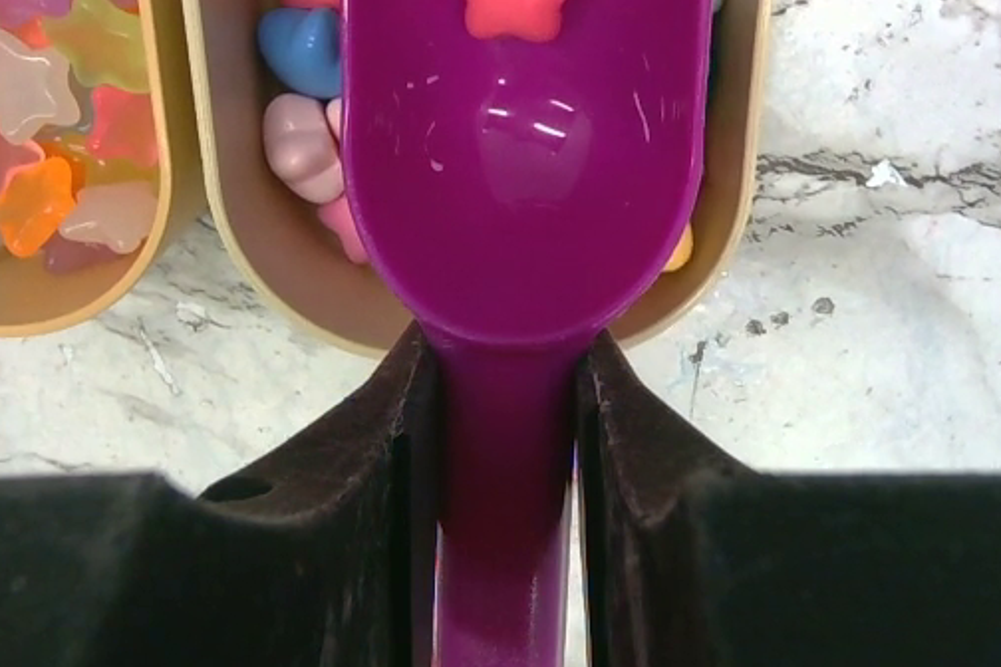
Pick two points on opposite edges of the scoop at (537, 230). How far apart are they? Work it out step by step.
True size ≈ 5.2 cm
Edges: (360, 230), (682, 230)
Size in the image = 682 - 360 = 322 px
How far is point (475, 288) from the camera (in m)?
0.129
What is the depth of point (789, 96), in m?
0.187
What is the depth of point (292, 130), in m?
0.159
